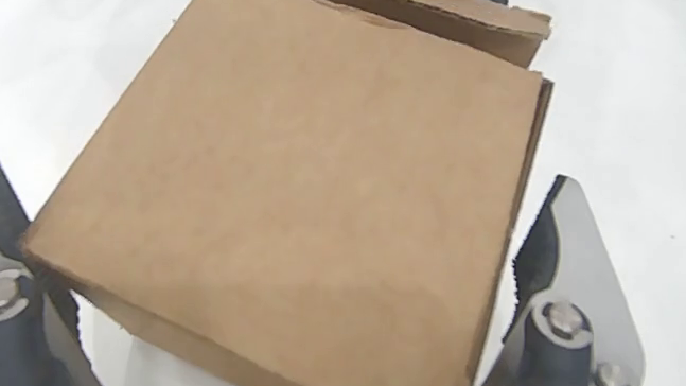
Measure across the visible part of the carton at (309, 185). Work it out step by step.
Physical span ≈ 8.4 cm
Endpoints: (102, 122), (509, 246)
Apparent span = √((509 − 102)² + (246 − 122)²) = 425 px
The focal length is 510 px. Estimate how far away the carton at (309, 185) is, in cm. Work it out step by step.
Distance from the camera = focal length × physical span ÷ apparent span = 510 × 8.4 ÷ 425 = 10.1 cm
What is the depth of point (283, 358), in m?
0.087
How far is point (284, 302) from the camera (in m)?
0.091
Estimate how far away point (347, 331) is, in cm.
9.0
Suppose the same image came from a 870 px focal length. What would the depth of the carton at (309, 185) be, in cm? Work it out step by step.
Distance from the camera = focal length × physical span ÷ apparent span = 870 × 8.4 ÷ 425 = 17.2 cm
